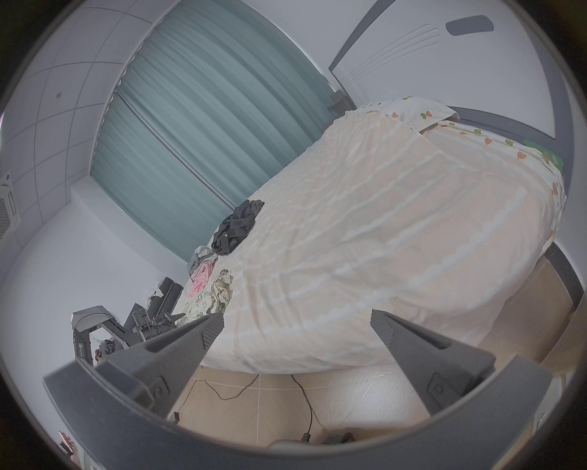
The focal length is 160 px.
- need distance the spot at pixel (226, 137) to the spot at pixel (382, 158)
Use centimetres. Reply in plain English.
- The spot at pixel (382, 158) lies at a distance from the spot at pixel (226, 137) of about 165.9 centimetres.
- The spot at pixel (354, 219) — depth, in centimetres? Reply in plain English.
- In camera coordinates, the spot at pixel (354, 219) has a depth of 35.0 centimetres.
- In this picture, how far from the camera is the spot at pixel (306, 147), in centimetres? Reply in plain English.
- The range from the camera to the spot at pixel (306, 147) is 154.8 centimetres.
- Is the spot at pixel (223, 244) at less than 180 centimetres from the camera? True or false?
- True
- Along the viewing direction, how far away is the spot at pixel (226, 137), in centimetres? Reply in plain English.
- The spot at pixel (226, 137) has a depth from the camera of 144.8 centimetres.
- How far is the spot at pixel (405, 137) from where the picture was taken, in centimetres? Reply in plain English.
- The range from the camera to the spot at pixel (405, 137) is 33.4 centimetres.
